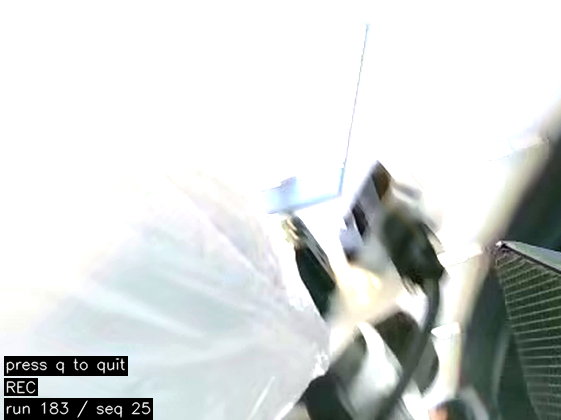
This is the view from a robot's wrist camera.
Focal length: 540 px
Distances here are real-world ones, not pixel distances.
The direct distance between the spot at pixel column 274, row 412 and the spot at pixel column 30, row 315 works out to 7 cm.
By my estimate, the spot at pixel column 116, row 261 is 13 cm from the camera.
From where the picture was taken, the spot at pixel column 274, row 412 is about 15 cm away.
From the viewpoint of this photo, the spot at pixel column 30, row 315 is 13 cm away.
